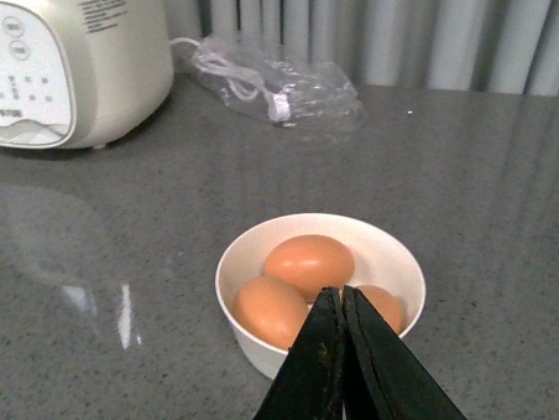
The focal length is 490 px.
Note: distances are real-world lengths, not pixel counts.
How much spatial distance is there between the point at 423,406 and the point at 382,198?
374 millimetres

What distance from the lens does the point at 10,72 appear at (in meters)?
0.414

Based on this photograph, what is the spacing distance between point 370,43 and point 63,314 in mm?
511

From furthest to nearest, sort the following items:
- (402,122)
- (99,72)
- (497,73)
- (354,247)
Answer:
(497,73)
(402,122)
(99,72)
(354,247)

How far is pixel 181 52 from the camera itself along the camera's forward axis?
649 millimetres

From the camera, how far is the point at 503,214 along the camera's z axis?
0.413 meters

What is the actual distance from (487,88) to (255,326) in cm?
55.4

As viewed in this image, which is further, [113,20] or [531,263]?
[113,20]

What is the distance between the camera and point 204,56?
635 millimetres

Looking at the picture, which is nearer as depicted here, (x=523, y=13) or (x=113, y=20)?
(x=113, y=20)

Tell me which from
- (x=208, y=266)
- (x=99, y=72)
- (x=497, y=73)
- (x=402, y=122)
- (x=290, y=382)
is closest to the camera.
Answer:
(x=290, y=382)

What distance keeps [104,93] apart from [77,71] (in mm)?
35

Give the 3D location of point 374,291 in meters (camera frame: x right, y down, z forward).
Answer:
(0.053, 0.046, 0.276)

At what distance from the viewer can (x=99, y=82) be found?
1.435 feet

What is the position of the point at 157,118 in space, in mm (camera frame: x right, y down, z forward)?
(-138, -104, 559)

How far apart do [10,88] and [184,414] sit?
323 millimetres

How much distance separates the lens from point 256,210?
1.363 feet

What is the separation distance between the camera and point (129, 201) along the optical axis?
0.423 meters

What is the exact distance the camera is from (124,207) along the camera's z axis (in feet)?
1.364

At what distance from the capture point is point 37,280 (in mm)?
343

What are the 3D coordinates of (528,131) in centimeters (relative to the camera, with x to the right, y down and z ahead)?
(28.3, -8.9, 54.8)

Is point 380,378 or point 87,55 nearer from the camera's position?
point 380,378

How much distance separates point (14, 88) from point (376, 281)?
34.4 cm
